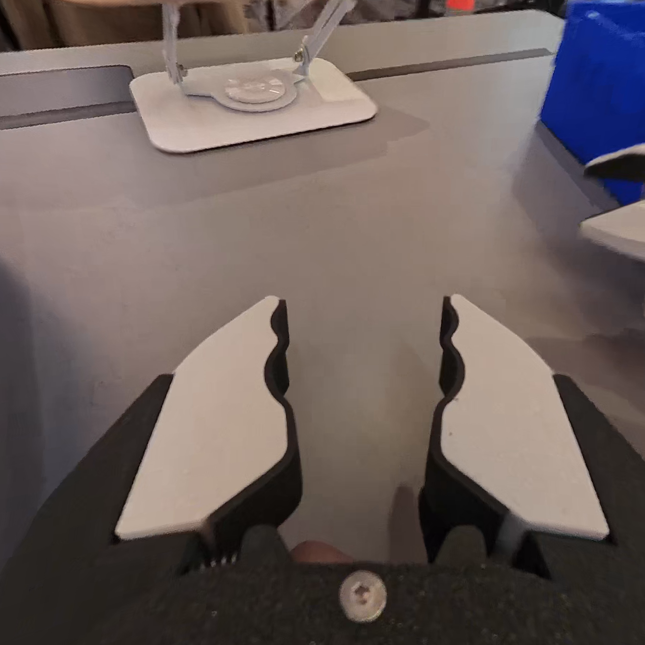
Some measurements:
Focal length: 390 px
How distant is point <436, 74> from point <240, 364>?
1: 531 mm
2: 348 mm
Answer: 1
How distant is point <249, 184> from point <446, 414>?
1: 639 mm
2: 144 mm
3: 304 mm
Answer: 3
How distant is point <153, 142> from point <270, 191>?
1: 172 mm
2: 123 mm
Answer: 2
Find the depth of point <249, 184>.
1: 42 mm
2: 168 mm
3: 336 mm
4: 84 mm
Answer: 3
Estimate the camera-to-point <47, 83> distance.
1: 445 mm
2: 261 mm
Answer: 1
